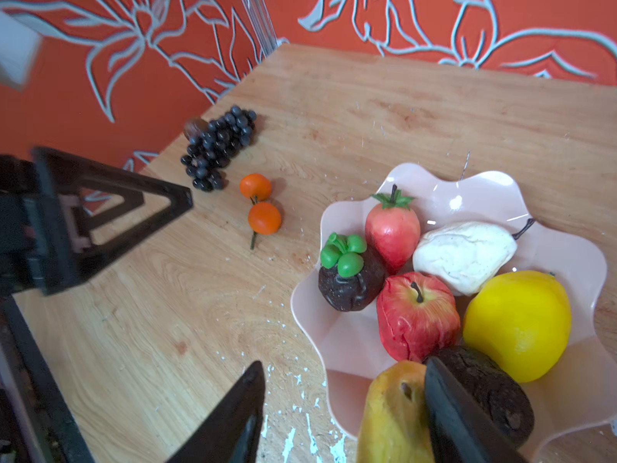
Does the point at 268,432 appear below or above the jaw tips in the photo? Below.
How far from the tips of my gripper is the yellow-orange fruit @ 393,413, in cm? Approx. 2.1 cm.
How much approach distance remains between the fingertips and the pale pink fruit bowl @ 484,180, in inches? Approx. 7.5 in.
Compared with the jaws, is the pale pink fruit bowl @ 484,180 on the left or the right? Right.
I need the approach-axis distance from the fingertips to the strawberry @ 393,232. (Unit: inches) Approx. 5.9 in.
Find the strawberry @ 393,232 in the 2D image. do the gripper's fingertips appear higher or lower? Lower.
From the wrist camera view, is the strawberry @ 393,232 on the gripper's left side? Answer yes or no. No.
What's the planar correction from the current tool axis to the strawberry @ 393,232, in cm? Right 4.7 cm; down 2.8 cm.
